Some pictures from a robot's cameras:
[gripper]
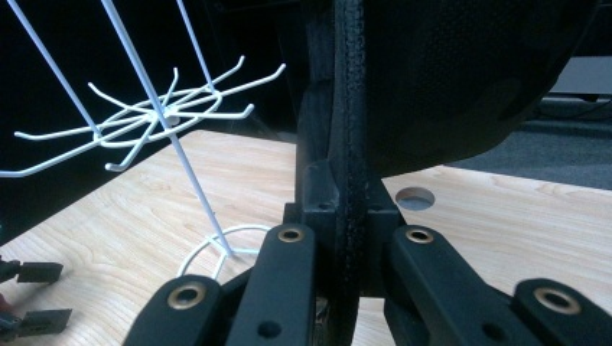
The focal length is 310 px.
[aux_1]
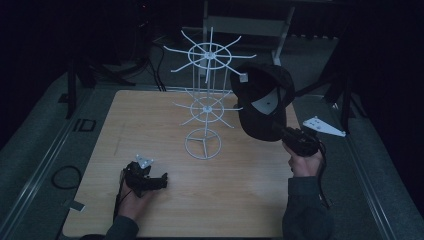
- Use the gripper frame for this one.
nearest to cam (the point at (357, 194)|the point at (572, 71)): The point at (357, 194)
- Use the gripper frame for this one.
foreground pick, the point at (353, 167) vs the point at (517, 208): The point at (353, 167)
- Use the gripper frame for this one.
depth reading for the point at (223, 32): 55.8 in
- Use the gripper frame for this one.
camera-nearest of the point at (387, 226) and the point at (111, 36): The point at (387, 226)
